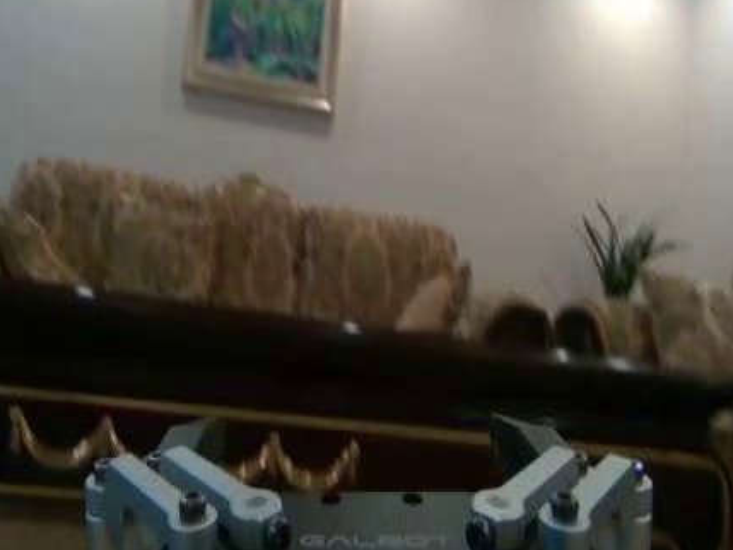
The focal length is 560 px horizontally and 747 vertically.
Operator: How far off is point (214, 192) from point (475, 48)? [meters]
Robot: About 1.627 m apart.
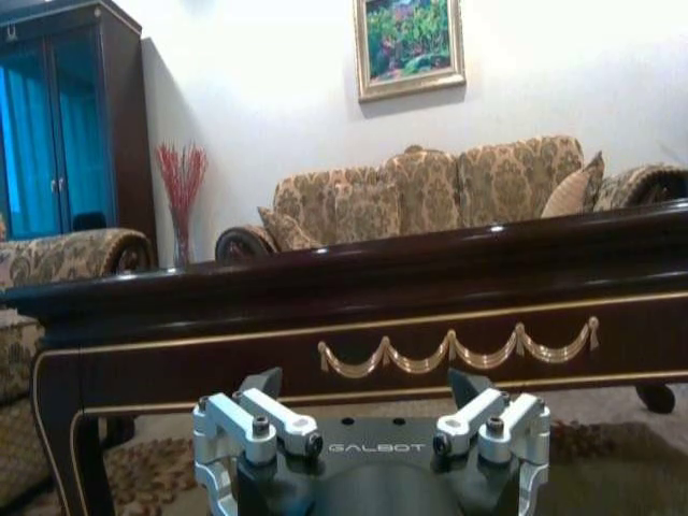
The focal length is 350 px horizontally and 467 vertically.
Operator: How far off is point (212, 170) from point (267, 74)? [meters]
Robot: About 0.740 m apart.
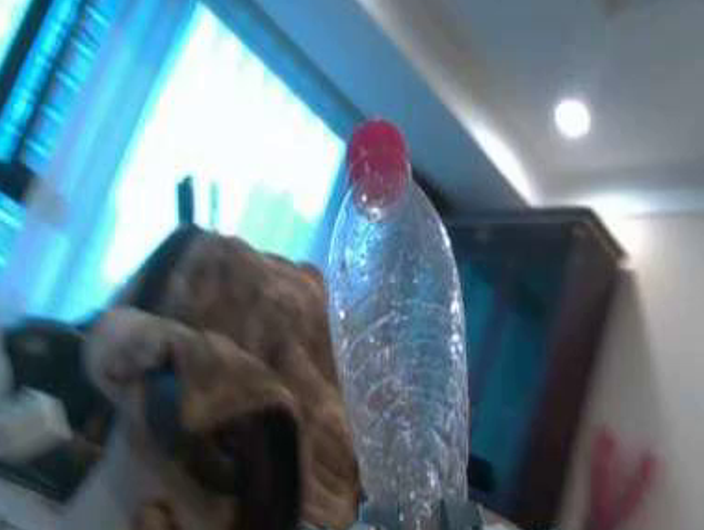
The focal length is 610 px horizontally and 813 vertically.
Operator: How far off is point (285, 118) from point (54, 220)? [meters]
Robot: About 1.519 m apart.
